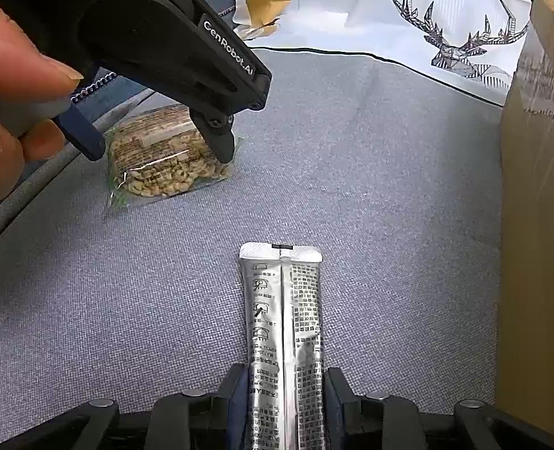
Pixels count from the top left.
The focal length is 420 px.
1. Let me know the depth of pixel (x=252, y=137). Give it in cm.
Approx. 30.1 centimetres
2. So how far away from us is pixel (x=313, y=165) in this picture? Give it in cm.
Approx. 27.6 centimetres
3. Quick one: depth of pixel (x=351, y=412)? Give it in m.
Approx. 0.093 metres
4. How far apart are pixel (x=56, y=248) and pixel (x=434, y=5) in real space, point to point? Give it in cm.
Approx. 50.0 centimetres
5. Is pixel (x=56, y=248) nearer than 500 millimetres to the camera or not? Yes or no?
Yes
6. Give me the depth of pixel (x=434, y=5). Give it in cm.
Approx. 46.5 centimetres
